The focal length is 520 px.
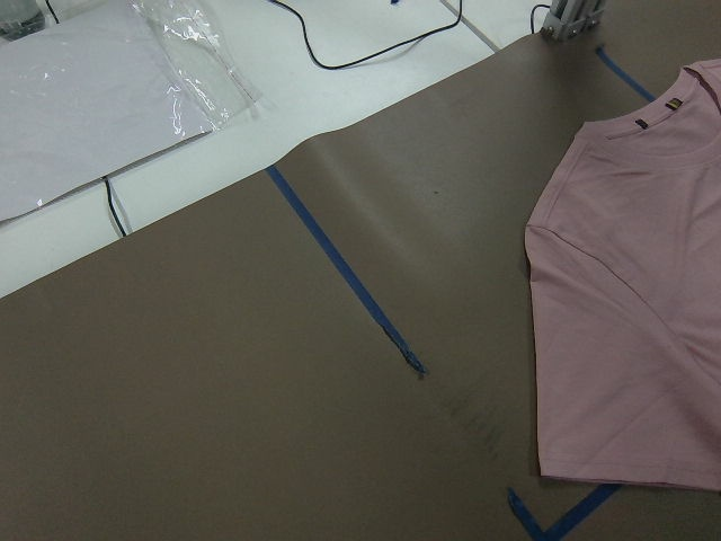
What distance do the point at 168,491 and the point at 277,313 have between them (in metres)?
0.158

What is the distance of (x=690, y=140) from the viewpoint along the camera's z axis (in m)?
0.547

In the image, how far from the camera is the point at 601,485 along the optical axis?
1.286ft

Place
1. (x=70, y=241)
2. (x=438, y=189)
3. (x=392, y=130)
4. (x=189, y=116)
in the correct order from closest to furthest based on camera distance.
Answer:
(x=438, y=189), (x=392, y=130), (x=70, y=241), (x=189, y=116)

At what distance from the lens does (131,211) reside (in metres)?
0.616

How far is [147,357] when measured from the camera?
0.430 meters

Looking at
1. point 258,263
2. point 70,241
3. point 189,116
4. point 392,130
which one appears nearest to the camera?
point 258,263

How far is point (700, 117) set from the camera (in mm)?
562

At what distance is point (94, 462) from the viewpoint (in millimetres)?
393

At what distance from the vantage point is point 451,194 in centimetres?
51.1

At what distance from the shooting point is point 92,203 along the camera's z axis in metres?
0.619

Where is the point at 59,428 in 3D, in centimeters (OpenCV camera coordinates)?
(-23.3, 12.0, 40.4)

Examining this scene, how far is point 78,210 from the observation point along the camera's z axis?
614 millimetres

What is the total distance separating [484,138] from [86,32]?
0.591 m

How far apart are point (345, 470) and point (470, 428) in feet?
0.335

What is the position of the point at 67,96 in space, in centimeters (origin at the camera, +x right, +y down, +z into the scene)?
(-38.7, -23.3, 68.7)

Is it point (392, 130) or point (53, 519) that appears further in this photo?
point (392, 130)

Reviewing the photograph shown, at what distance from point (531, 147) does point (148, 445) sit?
0.449m

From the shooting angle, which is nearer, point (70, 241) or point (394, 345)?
point (394, 345)

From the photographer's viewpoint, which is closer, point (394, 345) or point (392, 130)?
point (394, 345)

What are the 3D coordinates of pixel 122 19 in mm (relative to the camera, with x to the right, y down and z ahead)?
(-346, -368, 756)

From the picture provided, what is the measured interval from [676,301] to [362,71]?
1.611 ft

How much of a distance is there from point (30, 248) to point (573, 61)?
2.137ft
